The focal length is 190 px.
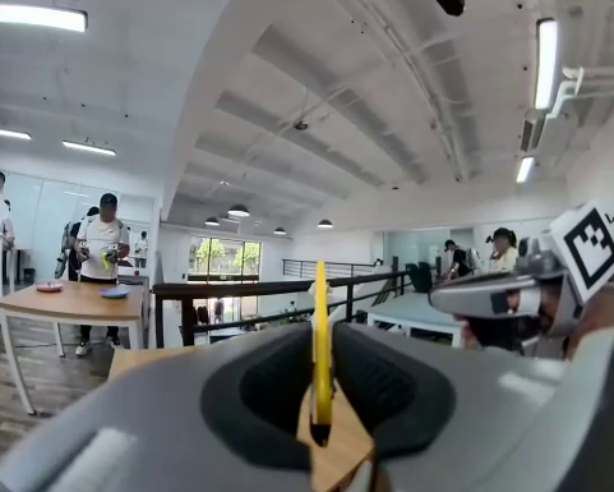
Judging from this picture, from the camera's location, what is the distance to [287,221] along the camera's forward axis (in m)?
8.012

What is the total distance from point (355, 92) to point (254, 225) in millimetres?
5932

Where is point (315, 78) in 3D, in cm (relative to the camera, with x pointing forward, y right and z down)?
(216.9, 9.4, -238.8)

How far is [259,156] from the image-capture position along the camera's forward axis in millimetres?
4770

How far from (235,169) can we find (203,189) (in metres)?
1.866

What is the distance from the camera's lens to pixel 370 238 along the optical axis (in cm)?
638.0

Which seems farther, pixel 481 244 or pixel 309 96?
pixel 481 244

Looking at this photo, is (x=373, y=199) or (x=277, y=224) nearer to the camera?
(x=373, y=199)

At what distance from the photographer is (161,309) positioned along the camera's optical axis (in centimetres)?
84.7

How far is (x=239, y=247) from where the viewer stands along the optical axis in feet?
24.449

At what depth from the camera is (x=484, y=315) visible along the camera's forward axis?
130 millimetres

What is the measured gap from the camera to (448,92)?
72.21 inches

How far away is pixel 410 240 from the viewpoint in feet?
20.969

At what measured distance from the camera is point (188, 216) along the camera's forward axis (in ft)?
21.300

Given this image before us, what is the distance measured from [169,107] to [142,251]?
391.3 centimetres

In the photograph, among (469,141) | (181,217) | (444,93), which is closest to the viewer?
(444,93)

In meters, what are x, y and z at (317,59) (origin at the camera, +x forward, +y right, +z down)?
(1.841, 0.094, -2.412)

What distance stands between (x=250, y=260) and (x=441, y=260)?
265.83 inches

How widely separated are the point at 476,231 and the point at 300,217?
21.174ft

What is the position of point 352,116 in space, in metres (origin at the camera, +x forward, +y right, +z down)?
(2.820, 0.773, -2.217)

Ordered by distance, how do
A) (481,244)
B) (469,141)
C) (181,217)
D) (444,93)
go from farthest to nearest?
(181,217)
(481,244)
(469,141)
(444,93)

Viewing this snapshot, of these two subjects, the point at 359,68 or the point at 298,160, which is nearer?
the point at 359,68

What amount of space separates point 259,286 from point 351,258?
588.3cm
